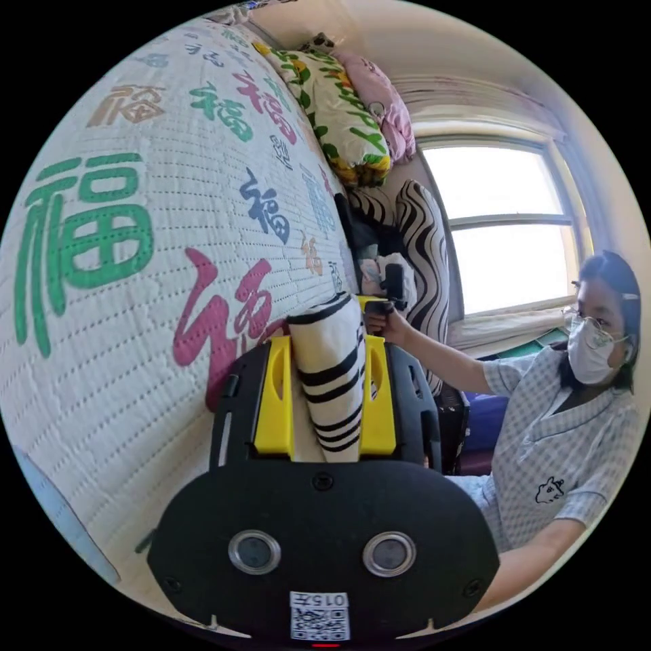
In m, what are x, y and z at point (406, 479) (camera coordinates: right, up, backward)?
(0.023, -0.044, -0.044)

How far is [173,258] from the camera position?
8.6 centimetres

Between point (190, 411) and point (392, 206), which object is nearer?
point (190, 411)

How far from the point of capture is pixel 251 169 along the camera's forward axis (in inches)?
6.07

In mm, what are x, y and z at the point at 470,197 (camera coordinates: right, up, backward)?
(1093, 1036, -1006)

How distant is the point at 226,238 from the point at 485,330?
141.1cm

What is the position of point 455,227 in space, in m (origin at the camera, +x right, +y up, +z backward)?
(0.938, 0.772, -1.108)

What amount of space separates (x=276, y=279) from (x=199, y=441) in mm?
154

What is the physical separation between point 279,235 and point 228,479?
0.219 meters

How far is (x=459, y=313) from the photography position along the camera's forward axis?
3.695 feet

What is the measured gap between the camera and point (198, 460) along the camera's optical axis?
80mm

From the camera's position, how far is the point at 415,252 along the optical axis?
70.0 centimetres

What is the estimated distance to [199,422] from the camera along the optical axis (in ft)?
0.292

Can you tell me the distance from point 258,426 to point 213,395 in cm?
5.6

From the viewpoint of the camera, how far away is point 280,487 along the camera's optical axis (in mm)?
43

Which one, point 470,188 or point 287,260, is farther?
point 470,188

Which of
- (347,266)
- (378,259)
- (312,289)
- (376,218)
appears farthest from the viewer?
(376,218)

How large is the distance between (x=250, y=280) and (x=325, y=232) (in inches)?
10.66

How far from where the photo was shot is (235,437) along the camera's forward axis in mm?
63

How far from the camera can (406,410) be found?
0.237 feet

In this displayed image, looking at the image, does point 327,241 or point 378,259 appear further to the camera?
point 378,259

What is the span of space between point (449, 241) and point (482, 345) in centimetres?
72.5

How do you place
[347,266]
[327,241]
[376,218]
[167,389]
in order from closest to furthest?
[167,389] < [327,241] < [347,266] < [376,218]
